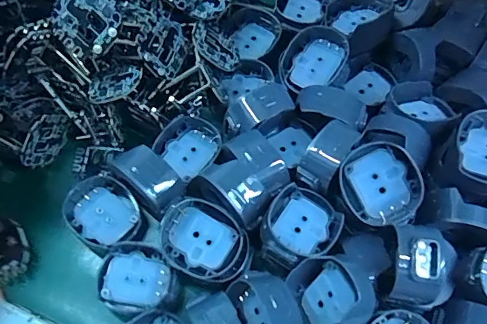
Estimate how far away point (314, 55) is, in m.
0.173
